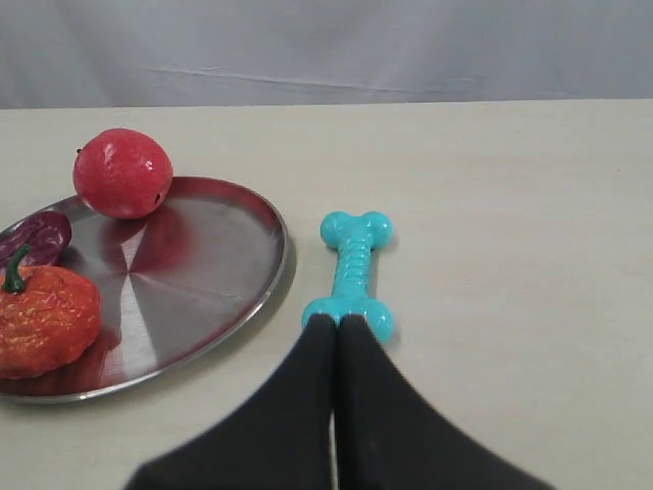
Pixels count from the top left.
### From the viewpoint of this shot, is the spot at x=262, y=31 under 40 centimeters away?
Nope

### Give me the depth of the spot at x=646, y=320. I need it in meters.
Roughly 0.343 meters

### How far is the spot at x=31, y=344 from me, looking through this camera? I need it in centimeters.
Roughly 30.7 centimeters

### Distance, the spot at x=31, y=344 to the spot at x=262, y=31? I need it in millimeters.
Roughly 784 millimeters

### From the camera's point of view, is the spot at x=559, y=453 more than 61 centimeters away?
Nope

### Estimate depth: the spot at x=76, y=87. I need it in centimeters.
Roughly 98.9 centimeters

